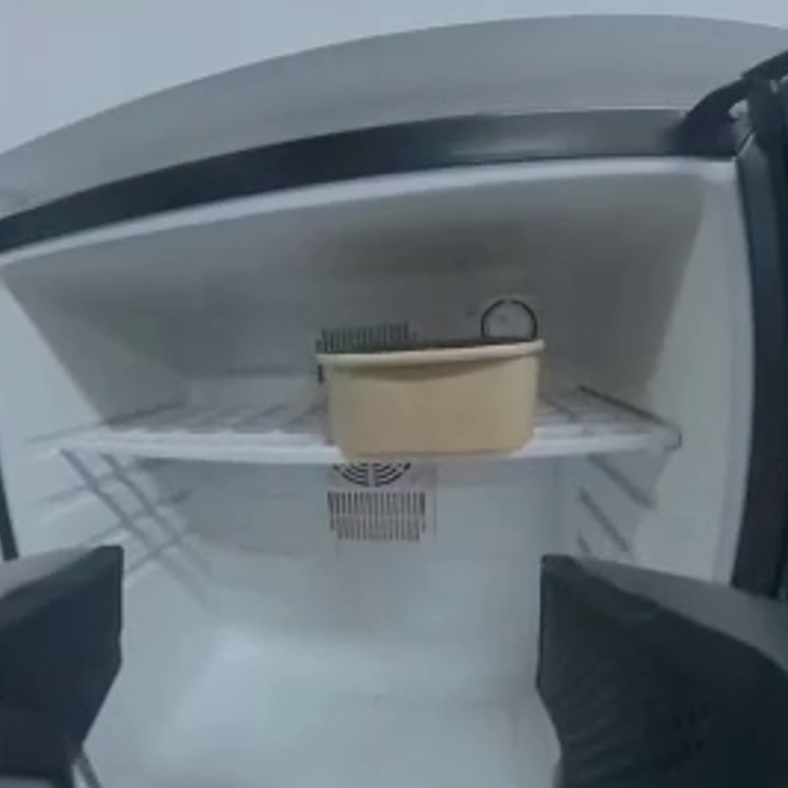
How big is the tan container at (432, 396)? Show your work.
Physical size ≈ 9.3 cm
Edges: (329, 409), (535, 394)
Apparent size = √((535 − 329)² + (409 − 394)²) = 207 px
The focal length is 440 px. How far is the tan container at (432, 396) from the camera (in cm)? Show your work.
Depth = focal length × physical size / apparent size = 440 × 9.3 / 207 = 19.8 cm
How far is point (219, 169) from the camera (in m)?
0.18
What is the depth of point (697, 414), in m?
0.16
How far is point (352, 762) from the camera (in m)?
0.29
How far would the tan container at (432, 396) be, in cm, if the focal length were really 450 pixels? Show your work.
Depth = focal length × physical size / apparent size = 450 × 9.3 / 207 = 20.2 cm
